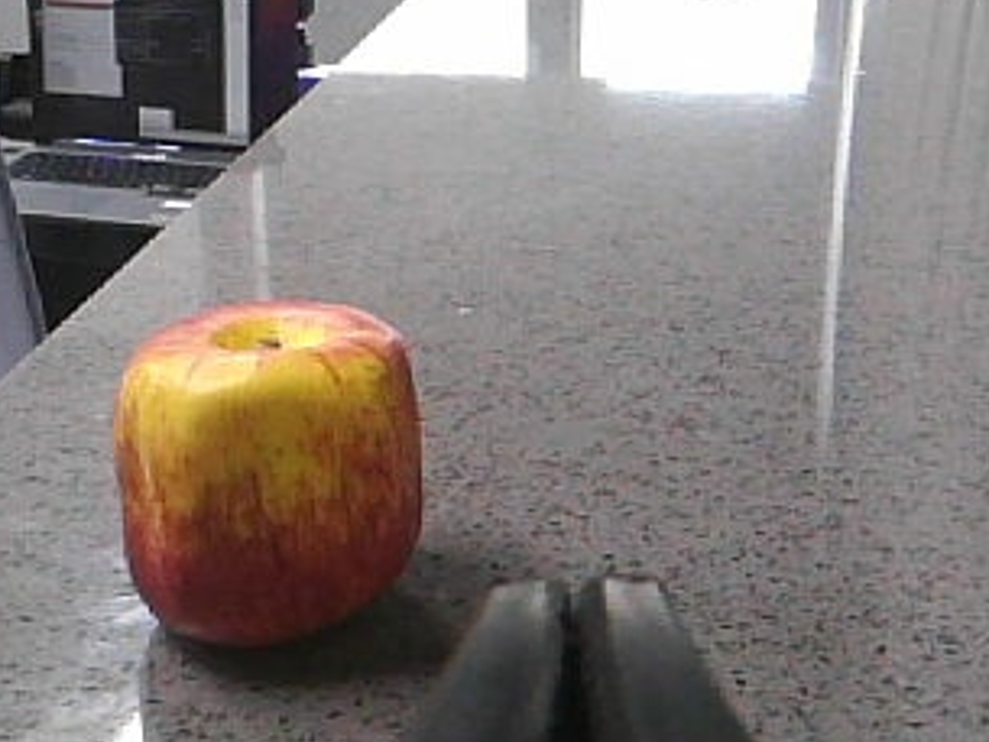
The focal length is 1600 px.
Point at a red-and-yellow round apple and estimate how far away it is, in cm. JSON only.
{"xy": [267, 432], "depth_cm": 32.4}
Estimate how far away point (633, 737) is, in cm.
9.4
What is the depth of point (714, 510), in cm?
41.8
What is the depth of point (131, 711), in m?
0.328
